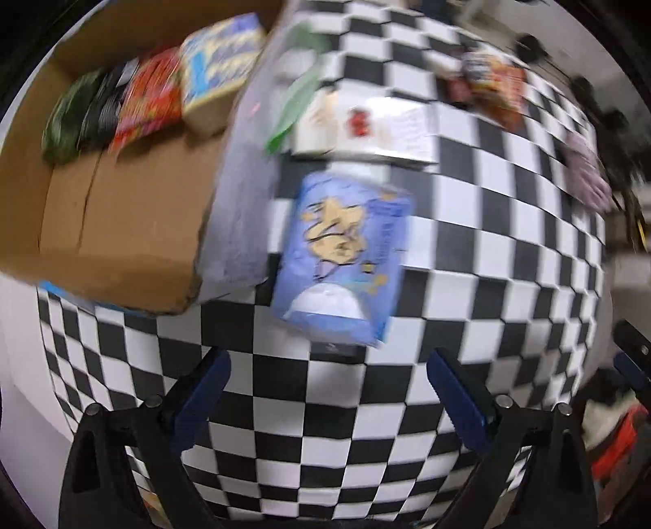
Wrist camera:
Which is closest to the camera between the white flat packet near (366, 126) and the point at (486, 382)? The white flat packet near (366, 126)
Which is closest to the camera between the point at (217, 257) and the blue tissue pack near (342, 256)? The point at (217, 257)
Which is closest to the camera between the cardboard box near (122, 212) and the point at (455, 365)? The point at (455, 365)
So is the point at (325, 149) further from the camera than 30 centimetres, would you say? No
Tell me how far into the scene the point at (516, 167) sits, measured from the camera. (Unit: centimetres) 17.8 centimetres
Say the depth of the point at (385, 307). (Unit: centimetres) 14.7 centimetres
